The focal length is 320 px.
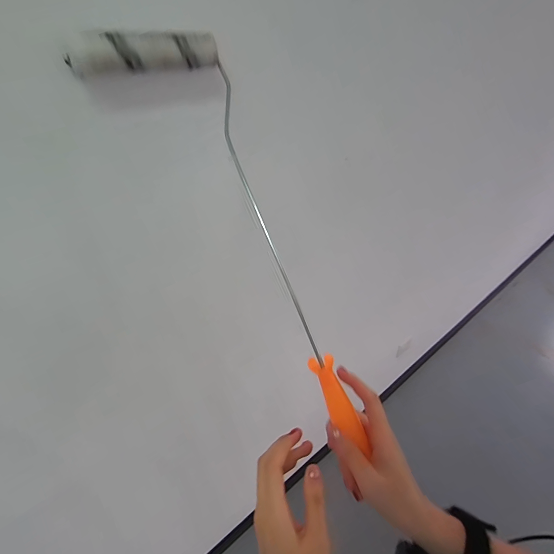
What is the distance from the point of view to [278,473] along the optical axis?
300 mm

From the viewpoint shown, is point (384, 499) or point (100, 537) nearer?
point (384, 499)

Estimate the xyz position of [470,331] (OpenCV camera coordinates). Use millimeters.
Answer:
(1140, 322, 1905)

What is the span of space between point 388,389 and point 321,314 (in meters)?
0.454

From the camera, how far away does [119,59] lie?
1.045 ft

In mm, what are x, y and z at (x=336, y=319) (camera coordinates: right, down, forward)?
(260, 188, 1419)

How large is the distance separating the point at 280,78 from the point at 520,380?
77.68 inches

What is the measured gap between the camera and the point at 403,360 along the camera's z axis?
142.0cm

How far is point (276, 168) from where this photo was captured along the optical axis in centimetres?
137.0

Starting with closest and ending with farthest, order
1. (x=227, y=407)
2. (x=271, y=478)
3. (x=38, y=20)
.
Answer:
(x=271, y=478) < (x=38, y=20) < (x=227, y=407)

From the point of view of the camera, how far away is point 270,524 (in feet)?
0.936

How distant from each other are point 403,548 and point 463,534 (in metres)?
0.071

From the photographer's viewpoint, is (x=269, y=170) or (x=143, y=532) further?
(x=269, y=170)

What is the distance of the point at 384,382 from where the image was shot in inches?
55.57

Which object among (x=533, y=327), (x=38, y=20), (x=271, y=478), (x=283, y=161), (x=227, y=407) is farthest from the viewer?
(x=533, y=327)

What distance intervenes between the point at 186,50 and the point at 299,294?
1.063 metres

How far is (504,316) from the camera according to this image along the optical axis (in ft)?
6.250

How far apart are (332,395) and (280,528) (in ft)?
0.406

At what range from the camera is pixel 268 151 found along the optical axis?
4.373ft

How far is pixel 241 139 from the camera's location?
50.35 inches

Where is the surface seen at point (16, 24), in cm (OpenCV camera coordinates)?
(-37.0, -35.9, 45.8)

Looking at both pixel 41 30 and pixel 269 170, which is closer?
pixel 41 30

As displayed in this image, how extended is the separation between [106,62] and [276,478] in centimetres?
42.7
